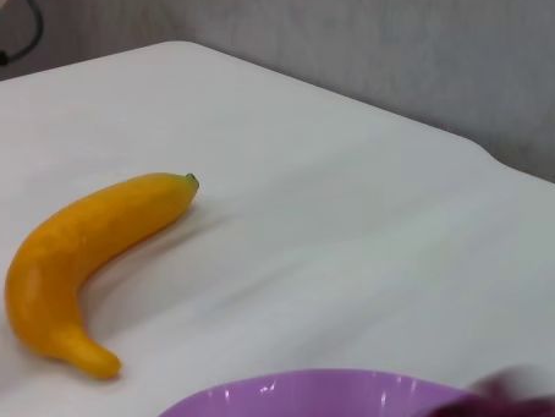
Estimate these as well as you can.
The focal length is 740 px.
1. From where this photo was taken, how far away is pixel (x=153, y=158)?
~60.0 cm.
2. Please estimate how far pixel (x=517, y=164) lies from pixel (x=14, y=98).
~45.8 cm.
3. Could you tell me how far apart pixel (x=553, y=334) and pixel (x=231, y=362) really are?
~18.4 cm.
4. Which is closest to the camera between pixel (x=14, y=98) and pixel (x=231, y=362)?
Pixel (x=231, y=362).
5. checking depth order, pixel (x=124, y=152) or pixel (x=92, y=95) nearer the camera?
Pixel (x=124, y=152).
